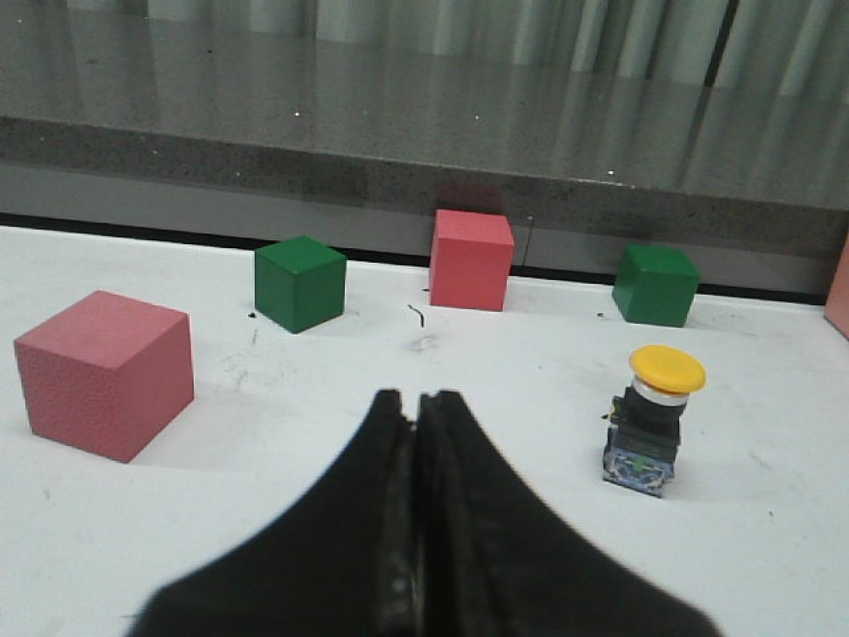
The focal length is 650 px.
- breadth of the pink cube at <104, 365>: 3.7 in
